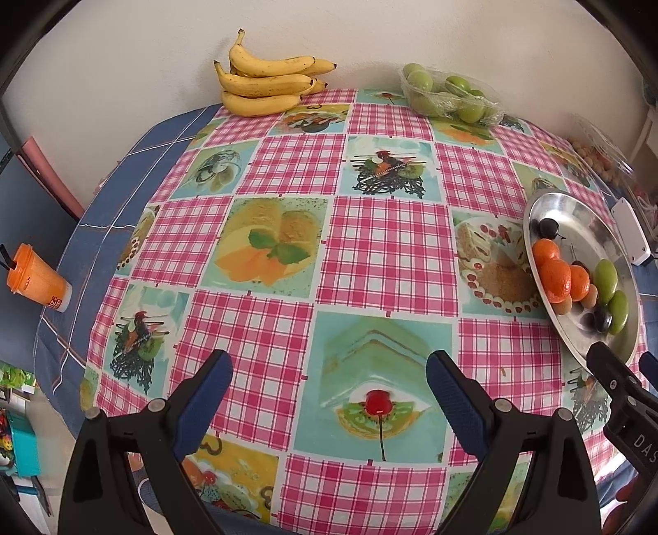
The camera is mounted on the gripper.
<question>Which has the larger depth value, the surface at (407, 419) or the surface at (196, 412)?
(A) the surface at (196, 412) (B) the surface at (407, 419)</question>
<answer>B</answer>
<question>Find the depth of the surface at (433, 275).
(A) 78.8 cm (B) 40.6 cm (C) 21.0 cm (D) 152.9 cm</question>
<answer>C</answer>
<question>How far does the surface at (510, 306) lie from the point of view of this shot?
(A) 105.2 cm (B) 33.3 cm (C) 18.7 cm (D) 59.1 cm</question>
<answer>C</answer>
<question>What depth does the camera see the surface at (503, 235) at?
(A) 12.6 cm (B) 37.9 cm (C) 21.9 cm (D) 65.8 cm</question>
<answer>C</answer>
